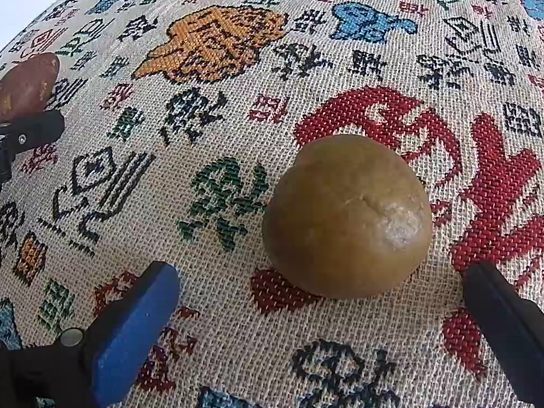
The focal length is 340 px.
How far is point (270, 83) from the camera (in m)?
0.169
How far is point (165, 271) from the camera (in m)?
0.096
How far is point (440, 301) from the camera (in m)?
0.104
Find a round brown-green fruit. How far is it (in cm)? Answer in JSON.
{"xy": [348, 216], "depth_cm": 8.0}
